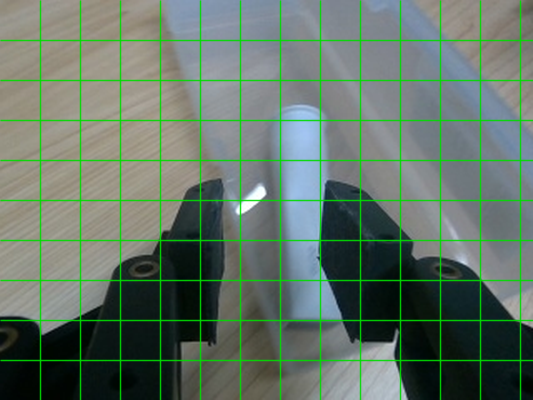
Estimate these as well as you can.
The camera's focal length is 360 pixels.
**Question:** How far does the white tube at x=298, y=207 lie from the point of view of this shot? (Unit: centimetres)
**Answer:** 14.4 centimetres

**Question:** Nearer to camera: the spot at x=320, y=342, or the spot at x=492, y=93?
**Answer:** the spot at x=320, y=342

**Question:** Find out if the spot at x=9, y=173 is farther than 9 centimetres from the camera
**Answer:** yes

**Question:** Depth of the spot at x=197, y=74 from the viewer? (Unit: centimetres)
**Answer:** 19.7 centimetres

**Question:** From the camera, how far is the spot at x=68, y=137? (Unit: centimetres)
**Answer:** 16.7 centimetres

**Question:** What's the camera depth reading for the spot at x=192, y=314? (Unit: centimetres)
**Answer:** 7.7 centimetres

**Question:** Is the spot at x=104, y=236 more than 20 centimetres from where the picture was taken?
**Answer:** no

